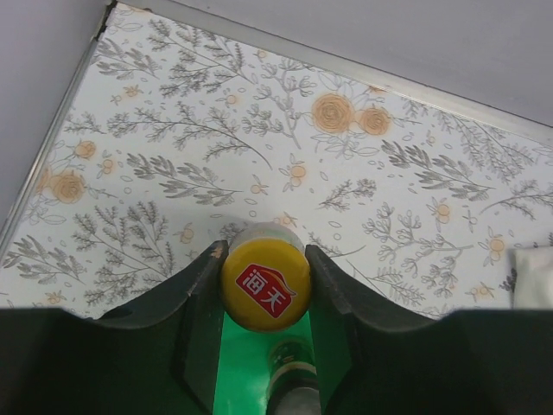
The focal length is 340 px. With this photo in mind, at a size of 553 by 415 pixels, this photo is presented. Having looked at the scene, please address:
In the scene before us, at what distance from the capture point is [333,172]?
1.031 feet

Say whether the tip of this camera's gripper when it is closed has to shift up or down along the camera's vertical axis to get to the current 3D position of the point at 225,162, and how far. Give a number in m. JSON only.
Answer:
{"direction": "up", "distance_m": 0.062}

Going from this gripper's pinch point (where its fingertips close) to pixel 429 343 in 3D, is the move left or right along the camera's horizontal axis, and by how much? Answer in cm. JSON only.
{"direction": "right", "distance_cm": 2.0}

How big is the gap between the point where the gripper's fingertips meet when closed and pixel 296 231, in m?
0.160

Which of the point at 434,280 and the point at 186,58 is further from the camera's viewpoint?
the point at 186,58

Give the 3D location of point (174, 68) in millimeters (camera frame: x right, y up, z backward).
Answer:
(-92, 137, -326)

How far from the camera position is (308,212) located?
30.9 centimetres

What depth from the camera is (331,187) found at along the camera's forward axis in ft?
1.025

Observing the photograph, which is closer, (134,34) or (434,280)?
(434,280)

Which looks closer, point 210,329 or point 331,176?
point 210,329

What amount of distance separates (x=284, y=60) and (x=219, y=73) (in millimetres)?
65

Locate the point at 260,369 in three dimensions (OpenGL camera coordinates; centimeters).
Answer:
(-0.8, -13.7, -29.0)

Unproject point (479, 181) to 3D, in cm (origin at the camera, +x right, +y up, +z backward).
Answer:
(19.7, 2.8, -31.4)

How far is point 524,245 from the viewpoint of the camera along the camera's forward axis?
307mm

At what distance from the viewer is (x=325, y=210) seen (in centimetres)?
31.0

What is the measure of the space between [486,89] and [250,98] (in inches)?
8.88

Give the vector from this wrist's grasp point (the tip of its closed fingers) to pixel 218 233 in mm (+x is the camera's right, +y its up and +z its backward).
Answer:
(-45, -2, -157)

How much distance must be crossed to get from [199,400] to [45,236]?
0.287m

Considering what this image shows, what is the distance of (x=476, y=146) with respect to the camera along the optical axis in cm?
31.9

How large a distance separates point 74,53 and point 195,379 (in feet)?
1.245

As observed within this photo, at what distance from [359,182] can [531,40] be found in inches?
6.54

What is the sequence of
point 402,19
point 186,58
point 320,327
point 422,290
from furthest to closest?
point 186,58
point 422,290
point 402,19
point 320,327

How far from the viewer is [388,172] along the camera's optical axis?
31.5 cm

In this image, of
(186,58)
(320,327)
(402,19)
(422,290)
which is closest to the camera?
(320,327)

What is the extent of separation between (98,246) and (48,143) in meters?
0.115

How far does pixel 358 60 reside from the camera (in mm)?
333

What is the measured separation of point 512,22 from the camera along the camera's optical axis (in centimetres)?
24.6
